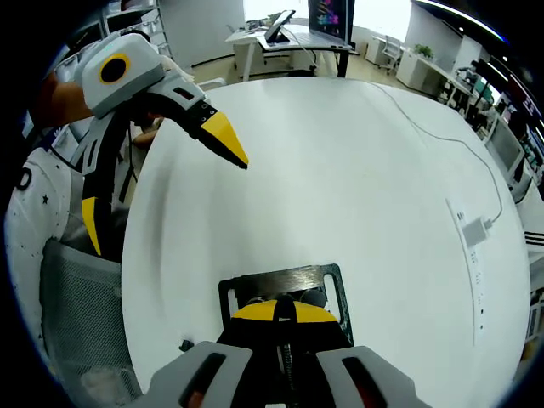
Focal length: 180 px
the spot at column 222, row 142 depth (from camera) (centimeters):
11.7
the spot at column 326, row 168 depth (from camera) (centimeters):
25.4
the spot at column 421, row 263 depth (from camera) (centimeters):
18.8
the spot at column 413, row 138 depth (from camera) (centimeters):
29.3
the spot at column 254, row 266 depth (from camera) (centimeters):
19.9
the spot at column 277, row 243 depth (from camera) (centimeters):
20.9
the spot at column 317, row 257 depth (from camera) (centimeters):
20.1
point-to-point distance the spot at column 222, row 142–the spot at column 277, row 243 (centimeters):
13.2
